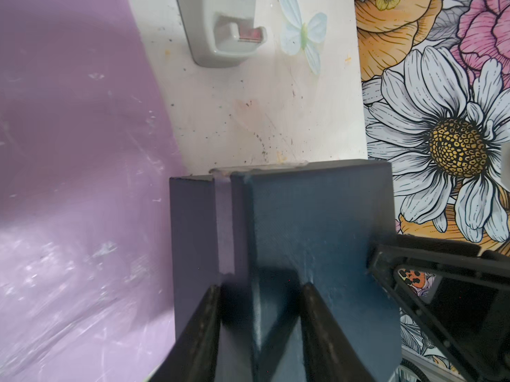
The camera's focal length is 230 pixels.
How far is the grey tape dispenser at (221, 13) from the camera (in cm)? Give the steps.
True size: about 5.9 cm
Opposite edges: (181, 18), (255, 9)
Size in pixels = sqrt((255 - 181)^2 + (18 - 9)^2) = 75 px
Distance from the camera = focal length * true size / size in pixels = 230 * 5.9 / 75 = 18.1 cm
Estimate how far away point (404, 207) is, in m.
0.51
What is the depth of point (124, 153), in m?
0.16
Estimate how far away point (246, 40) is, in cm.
17.6
